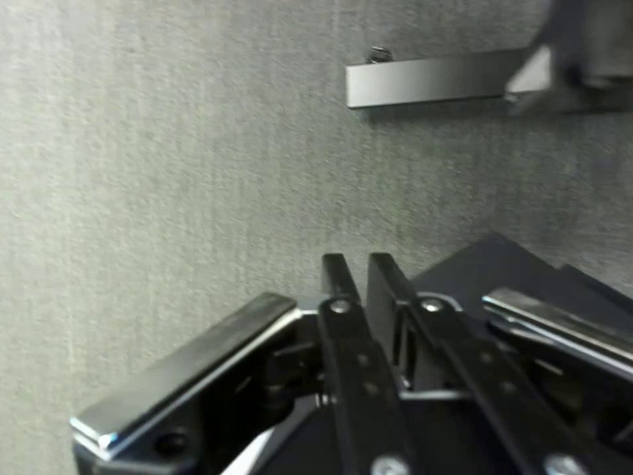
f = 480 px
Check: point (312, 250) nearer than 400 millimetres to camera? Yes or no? no
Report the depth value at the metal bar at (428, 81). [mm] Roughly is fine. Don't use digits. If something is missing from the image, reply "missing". eight hundred thirteen millimetres
